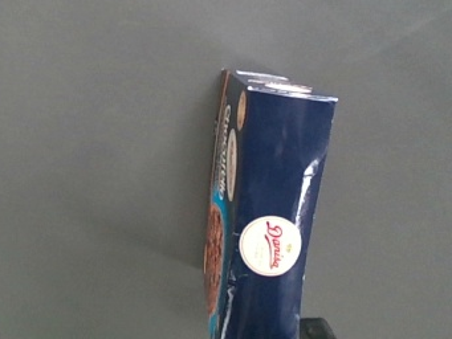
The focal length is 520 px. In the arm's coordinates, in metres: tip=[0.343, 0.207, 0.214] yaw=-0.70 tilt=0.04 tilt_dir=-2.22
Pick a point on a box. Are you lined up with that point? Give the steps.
Box: at (275, 121)
Going straight down, the gripper lands at: (163, 167)
Error right in the image ≈ 0.056 m
Error up in the image ≈ 0.050 m
Image right, in the arm's axes = (cos(yaw), sin(yaw)) = (cos(-0.70), sin(-0.70)) = (0.765, -0.644)
Image up, in the arm's axes = (-sin(yaw), cos(yaw)) = (0.644, 0.765)
Move = error right × image right + error up × image up = 0.056 × (0.765, -0.644) + 0.050 × (0.644, 0.765) = (0.075, 0.002) m
Target = tip + move = (0.343, 0.207) + (0.075, 0.002) = (0.418, 0.209) m
Length of the move = √(0.075² + 0.002²) = 0.075 m
Lined up (within 0.02 m)? 0.075 ≥ 0.02, so no
